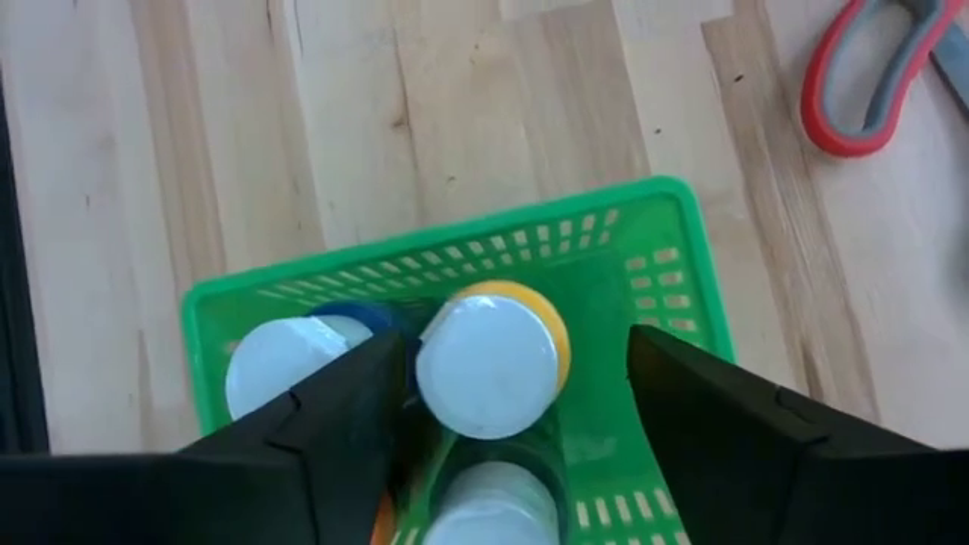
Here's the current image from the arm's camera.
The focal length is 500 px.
From the jaws, the red-handled scissors is off to the right as seen in the photo.
direction to move the red-handled scissors to reach the white cap seen at (x=486, y=356), left or right: left
Distance to the camera of the white cap seen at (x=486, y=356), compared with the red-handled scissors: closer.
Vertical direction of the red-handled scissors from the white cap seen at (x=486, y=356) in the frame: up
